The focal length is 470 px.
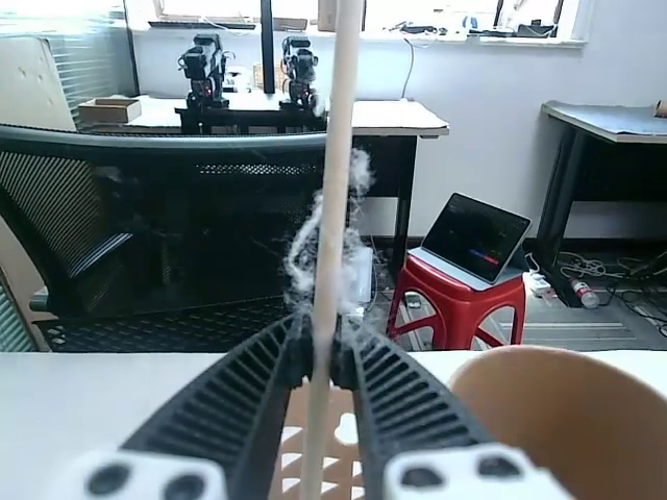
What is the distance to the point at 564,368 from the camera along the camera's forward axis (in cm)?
17.0

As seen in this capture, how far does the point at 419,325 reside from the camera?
147.1cm

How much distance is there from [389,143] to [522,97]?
0.657 m

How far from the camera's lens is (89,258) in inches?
23.21

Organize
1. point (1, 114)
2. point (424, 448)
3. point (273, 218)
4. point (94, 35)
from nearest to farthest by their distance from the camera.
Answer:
point (424, 448) → point (273, 218) → point (1, 114) → point (94, 35)

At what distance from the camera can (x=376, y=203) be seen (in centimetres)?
204.5

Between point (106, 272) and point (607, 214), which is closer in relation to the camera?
point (106, 272)

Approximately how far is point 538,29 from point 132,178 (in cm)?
192.9

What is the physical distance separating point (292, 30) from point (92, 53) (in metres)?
0.718

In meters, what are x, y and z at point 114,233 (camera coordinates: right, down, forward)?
(-0.263, -0.019, 0.542)

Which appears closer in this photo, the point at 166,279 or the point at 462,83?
the point at 166,279

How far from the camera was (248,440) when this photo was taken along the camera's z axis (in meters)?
0.087

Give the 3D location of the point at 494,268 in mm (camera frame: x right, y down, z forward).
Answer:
(370, 44, 1152)

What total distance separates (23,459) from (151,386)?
0.101m

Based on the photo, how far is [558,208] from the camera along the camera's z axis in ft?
6.211

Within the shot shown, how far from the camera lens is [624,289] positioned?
1.951 metres

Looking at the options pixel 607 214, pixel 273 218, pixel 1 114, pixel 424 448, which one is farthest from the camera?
pixel 607 214

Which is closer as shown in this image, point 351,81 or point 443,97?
point 351,81

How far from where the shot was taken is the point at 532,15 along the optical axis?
190.5 centimetres

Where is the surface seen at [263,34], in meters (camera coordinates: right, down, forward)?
(-0.246, -0.660, 1.444)

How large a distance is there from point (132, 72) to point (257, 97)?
868 mm

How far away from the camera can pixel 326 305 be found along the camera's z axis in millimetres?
126

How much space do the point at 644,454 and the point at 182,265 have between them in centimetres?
51.1
